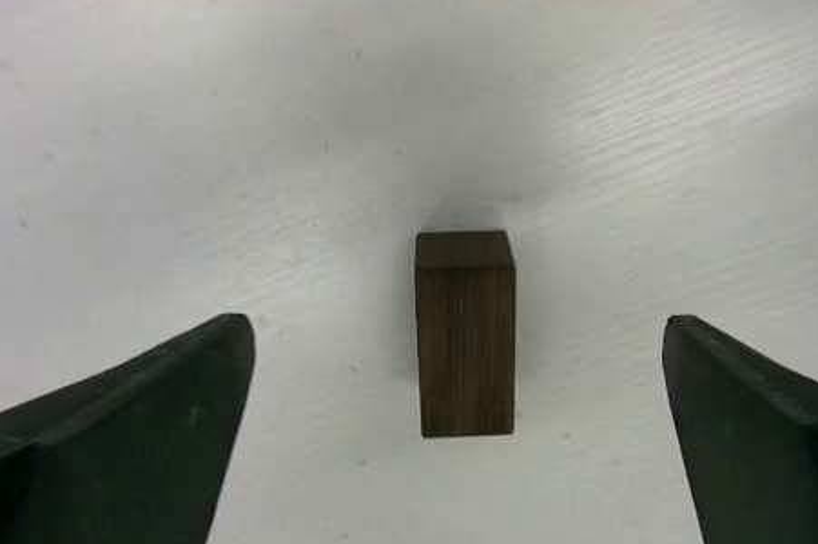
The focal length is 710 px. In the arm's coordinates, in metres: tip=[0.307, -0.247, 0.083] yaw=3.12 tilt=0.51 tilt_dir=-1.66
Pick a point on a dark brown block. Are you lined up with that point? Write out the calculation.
Dark brown block: at (465, 269)
Spot straight below the gripper: (451, 256)
Offset right in the image ≈ 0.004 m
Offset up in the image ≈ -0.003 m
Image right, in the arm's axes = (cos(yaw), sin(yaw)) = (cos(3.12), sin(3.12)) = (-1.000, 0.022)
Image up, in the arm's axes = (-sin(yaw), cos(yaw)) = (-0.022, -1.000)
Move = offset right × image right + offset up × image up = 0.004 × (-1.000, 0.022) + (-0.003) × (-0.022, -1.000) = (-0.004, 0.003) m
New position = tip + move = (0.307, -0.247) + (-0.004, 0.003) = (0.303, -0.244) m
Length of the move = √((-0.004)² + 0.003²) = 0.005 m
Lined up (within 0.02 m)? 0.005 < 0.02, so yes
